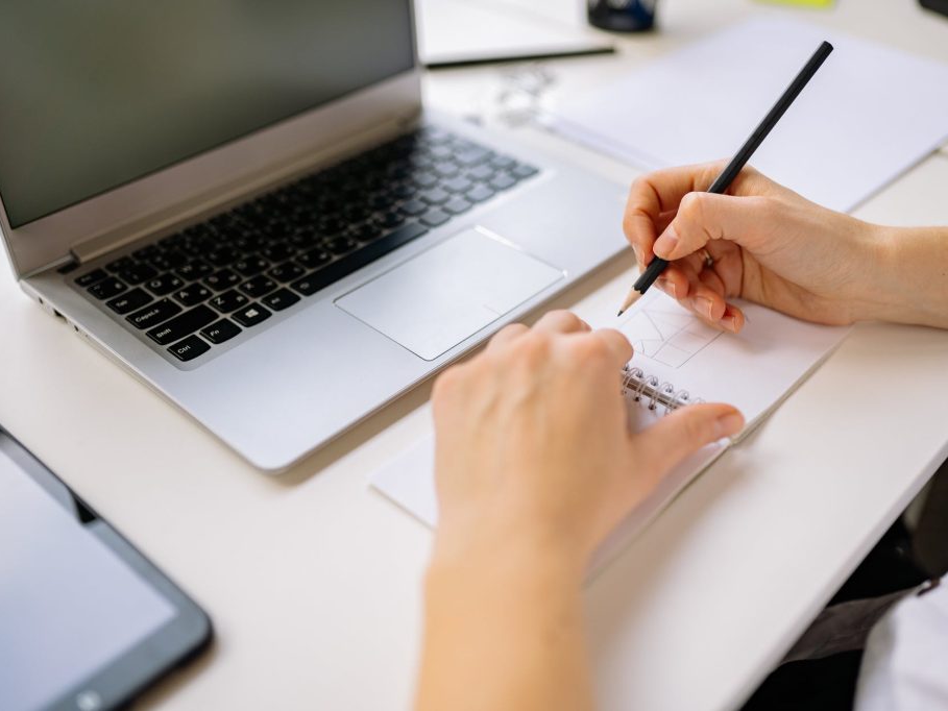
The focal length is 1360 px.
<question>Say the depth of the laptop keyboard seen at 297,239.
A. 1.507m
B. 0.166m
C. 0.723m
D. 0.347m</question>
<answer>C. 0.723m</answer>
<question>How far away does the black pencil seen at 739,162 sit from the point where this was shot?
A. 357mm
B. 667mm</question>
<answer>B. 667mm</answer>
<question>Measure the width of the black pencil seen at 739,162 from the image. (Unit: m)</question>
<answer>0.007m</answer>
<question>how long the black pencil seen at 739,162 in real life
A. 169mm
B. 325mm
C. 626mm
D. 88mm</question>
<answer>A. 169mm</answer>
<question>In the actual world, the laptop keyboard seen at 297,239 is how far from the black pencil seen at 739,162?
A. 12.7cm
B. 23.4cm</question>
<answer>B. 23.4cm</answer>
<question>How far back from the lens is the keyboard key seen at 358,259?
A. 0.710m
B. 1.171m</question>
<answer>A. 0.710m</answer>
